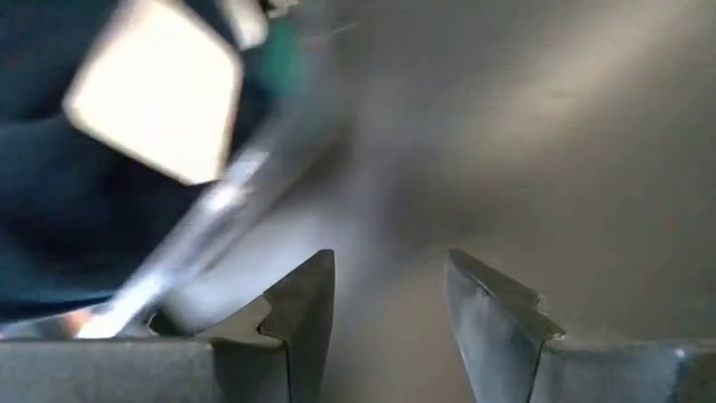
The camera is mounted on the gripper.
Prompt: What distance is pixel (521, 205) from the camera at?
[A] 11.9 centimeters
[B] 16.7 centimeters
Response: [B]

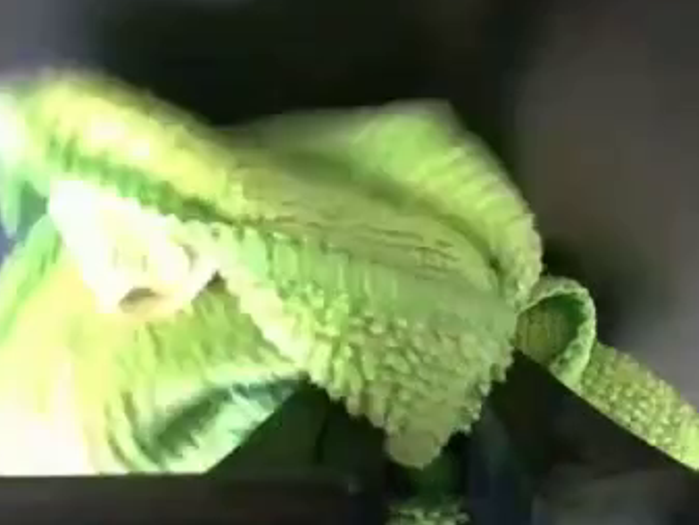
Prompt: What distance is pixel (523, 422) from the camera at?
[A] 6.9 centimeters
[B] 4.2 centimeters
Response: [A]

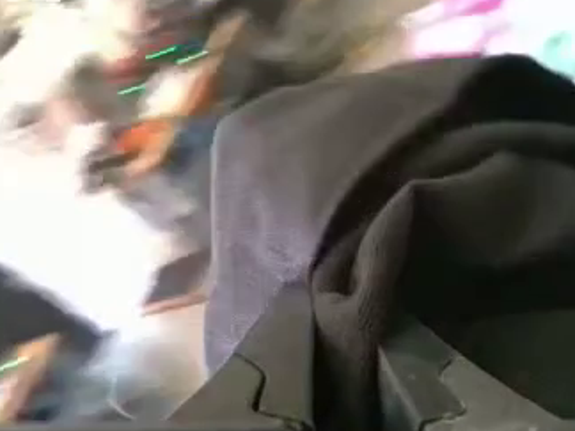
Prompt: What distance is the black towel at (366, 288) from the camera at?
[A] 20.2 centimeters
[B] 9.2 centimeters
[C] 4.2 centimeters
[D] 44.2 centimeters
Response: [B]

